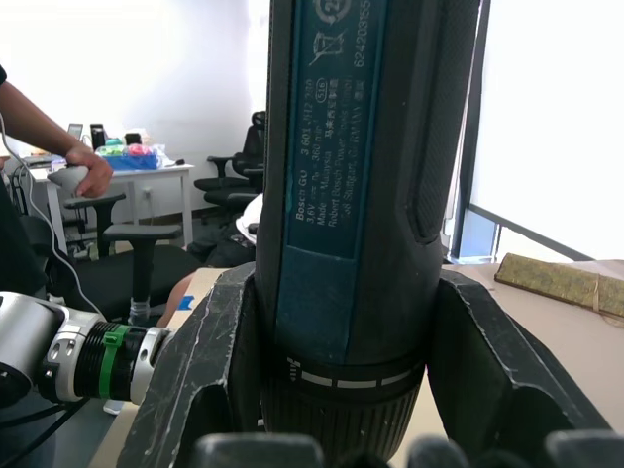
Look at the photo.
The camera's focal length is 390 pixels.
Please tell me the depth of point (407, 417) as seen from the camera. [centimeters] Just the number. 8.5
Tell me the distance between the camera and point (363, 369). [centimeters] Just the number. 7.2
Estimate how far from the lens point (281, 131) is. [centimeters] Just the number. 6.3
Which is more close to camera, point (61, 400) or point (342, 335)? point (342, 335)
Need depth of point (59, 384) from the camera. [centimeters] Just the number. 28.9
Camera-to-point (34, 373) range, in centimeters? Just the number. 28.3
I need the actual distance from point (281, 131) to point (407, 417), not the on-screen one. [centimeters] Just the number. 6.6
